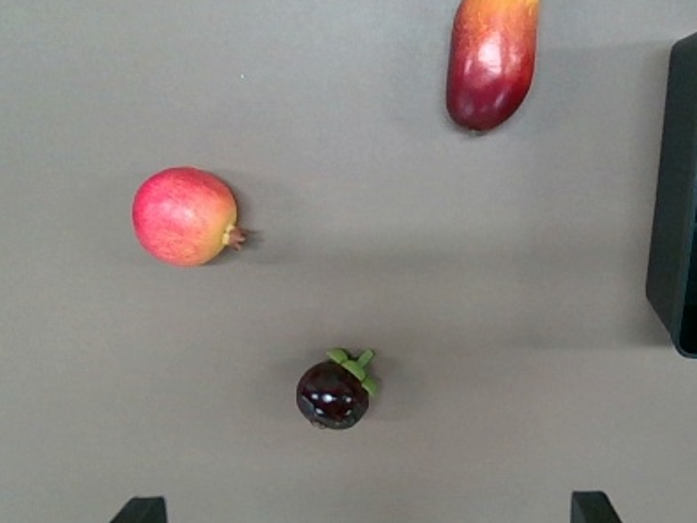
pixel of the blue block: no blue block visible
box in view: yes
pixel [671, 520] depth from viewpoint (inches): 24.3
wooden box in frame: no
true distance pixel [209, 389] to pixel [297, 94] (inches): 10.8
